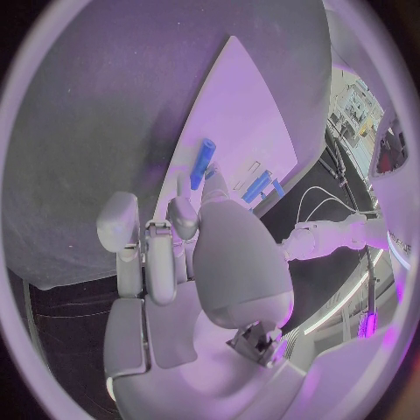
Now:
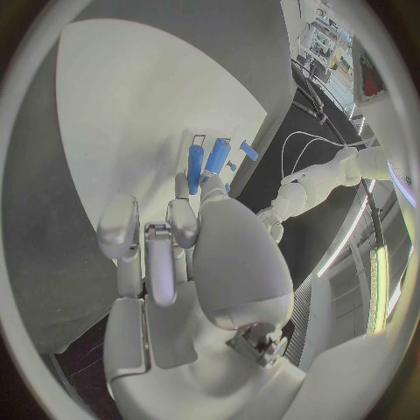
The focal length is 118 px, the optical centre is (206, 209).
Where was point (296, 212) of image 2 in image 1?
[302, 255]
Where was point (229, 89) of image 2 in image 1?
[282, 137]
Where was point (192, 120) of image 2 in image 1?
[256, 148]
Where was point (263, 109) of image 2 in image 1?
[296, 159]
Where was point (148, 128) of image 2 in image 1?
[235, 139]
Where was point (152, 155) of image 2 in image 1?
[227, 158]
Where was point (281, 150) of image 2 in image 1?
[300, 200]
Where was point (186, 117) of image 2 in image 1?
[254, 145]
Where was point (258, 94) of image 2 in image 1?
[296, 146]
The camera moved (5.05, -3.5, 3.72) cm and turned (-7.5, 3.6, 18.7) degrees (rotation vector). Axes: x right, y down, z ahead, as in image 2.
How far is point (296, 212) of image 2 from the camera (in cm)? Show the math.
Same point in image 1: (302, 255)
Lens distortion: too large to triangulate
Depth ≈ 32.0 cm
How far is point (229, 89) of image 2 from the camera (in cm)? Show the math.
Same point in image 1: (282, 137)
Lens distortion: too large to triangulate
Depth ≈ 12.1 cm
